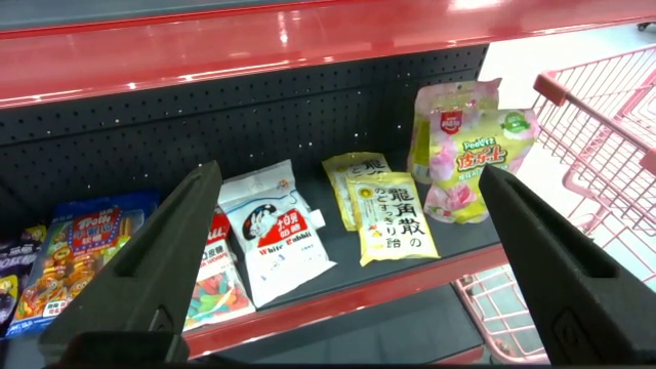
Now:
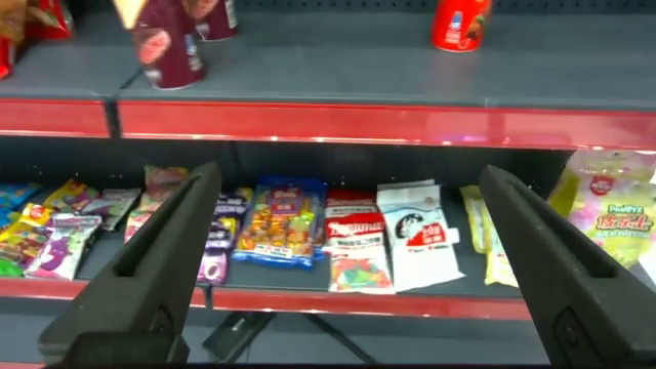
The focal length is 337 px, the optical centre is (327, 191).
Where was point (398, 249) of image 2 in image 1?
[250, 254]
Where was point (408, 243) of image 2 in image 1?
[260, 243]
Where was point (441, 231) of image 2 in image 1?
[299, 217]
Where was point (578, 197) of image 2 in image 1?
[432, 140]
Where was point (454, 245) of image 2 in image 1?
[319, 230]
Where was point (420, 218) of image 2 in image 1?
[273, 209]
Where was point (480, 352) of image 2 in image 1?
[393, 333]
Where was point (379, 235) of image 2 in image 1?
[221, 243]
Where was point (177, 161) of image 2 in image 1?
out of view
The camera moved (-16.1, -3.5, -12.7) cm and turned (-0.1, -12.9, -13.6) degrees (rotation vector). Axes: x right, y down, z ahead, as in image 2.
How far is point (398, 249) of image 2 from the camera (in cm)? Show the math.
Match in image 1: (250, 254)
Lens distortion: small
With the camera's turn undone = (250, 254) rotated by (0.1, 12.9, 13.6) degrees = (314, 241)
Disparity in x = 314 - 398 = -84 px
Pixels from centre = 314 - 327 = -13 px
Depth = (focal length × move right - pixels from centre × move ahead) / disparity = (337 × (-16.1) - (-13) × (-12.7)) / (-84) = (-5425.7 - 165.1) / (-84) = -5590.8 / (-84) = 66.6 cm
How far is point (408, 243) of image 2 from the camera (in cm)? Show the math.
Match in image 1: (260, 243)
Lens distortion: small
With the camera's turn undone = (260, 243) rotated by (0.1, 12.9, 13.6) degrees = (326, 233)
Disparity in x = 326 - 408 = -82 px
Pixels from centre = 326 - 327 = -1 px
Depth = (focal length × move right - pixels from centre × move ahead) / disparity = (337 × (-16.1) - (-1) × (-12.7)) / (-82) = (-5425.7 - 12.7) / (-82) = -5438.4 / (-82) = 66.3 cm
